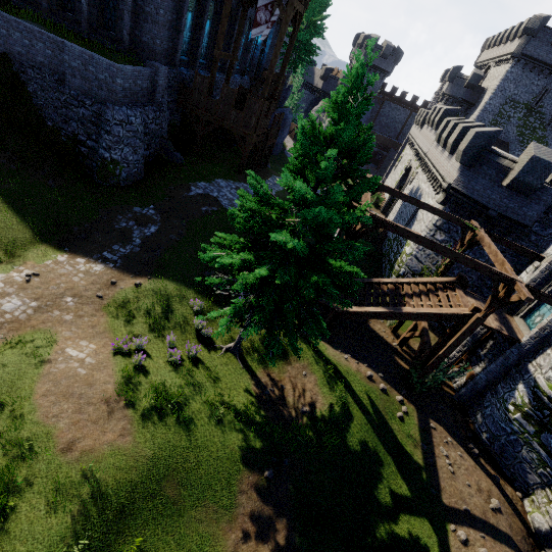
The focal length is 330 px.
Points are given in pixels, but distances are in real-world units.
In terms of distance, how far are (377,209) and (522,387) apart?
31.9 metres

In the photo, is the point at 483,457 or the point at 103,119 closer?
the point at 483,457

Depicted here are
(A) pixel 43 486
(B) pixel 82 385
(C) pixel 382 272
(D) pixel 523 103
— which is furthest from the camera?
(D) pixel 523 103

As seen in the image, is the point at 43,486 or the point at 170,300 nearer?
the point at 43,486

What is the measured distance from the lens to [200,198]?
2060 cm

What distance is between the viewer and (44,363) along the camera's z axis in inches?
417

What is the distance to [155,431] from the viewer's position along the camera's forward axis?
32.3 ft

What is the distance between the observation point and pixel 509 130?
46.7 metres

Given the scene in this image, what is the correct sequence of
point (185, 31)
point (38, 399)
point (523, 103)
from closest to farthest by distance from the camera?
point (38, 399)
point (185, 31)
point (523, 103)

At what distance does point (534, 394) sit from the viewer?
45.6 ft

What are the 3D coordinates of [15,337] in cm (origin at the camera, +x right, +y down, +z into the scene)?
(-982, 233, 1159)

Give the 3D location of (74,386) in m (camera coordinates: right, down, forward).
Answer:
(-6.63, 3.65, 10.14)

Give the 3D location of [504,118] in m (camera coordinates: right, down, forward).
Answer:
(29.85, -20.42, 46.31)

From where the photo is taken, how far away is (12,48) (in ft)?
61.4

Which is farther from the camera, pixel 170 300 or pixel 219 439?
pixel 170 300

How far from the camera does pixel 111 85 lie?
18180 millimetres

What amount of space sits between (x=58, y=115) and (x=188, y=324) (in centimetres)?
1581

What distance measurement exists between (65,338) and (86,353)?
1254mm

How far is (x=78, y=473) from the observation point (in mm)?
8240

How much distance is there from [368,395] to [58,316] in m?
13.6

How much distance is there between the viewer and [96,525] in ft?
25.3

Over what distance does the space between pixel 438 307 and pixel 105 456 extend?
14926 mm

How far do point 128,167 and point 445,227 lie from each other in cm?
2051
